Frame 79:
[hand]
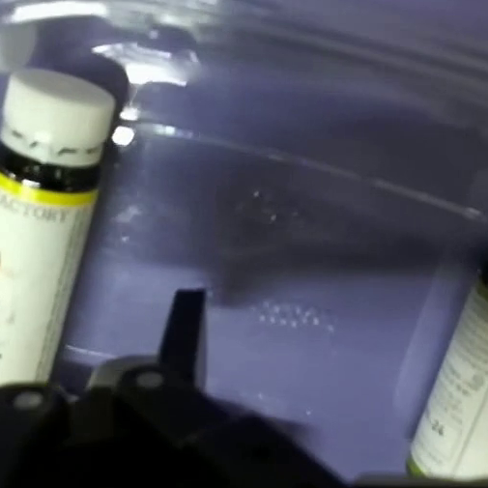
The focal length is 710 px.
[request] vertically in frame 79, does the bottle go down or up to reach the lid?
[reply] up
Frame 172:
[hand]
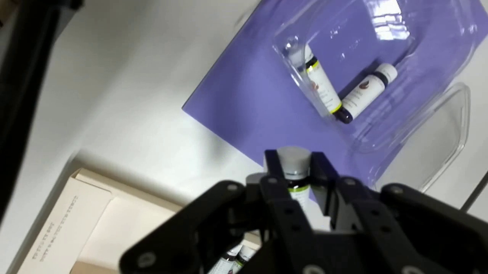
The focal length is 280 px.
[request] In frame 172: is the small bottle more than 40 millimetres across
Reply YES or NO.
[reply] NO
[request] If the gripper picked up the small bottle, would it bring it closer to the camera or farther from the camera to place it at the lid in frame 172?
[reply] closer
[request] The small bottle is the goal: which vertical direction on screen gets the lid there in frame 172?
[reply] up
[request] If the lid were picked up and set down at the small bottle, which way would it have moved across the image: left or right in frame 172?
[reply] right
